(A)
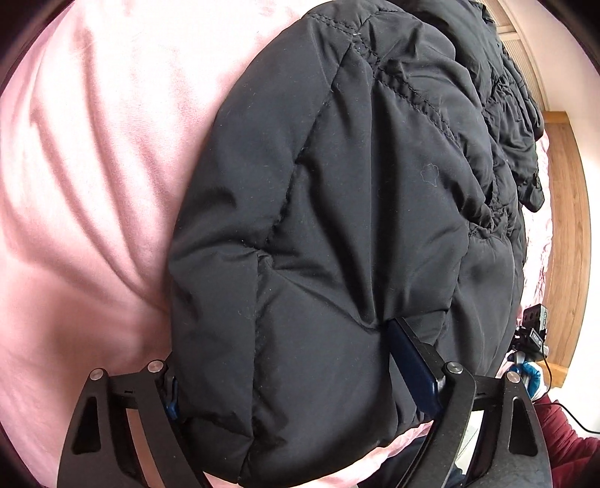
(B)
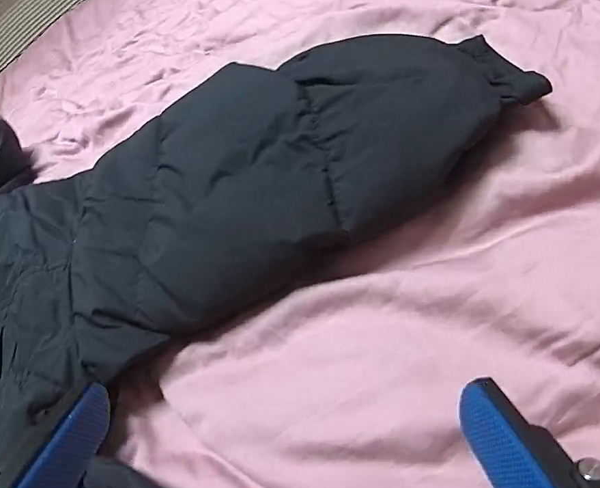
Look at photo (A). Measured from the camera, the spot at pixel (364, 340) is 0.093 meters away.
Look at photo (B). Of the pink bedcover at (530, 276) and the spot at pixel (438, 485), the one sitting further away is the pink bedcover at (530, 276).
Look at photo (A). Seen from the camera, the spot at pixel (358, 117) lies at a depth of 0.077 meters.
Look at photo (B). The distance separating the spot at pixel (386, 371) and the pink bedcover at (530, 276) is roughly 0.085 meters.
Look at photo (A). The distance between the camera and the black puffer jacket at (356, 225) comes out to 0.082 meters.
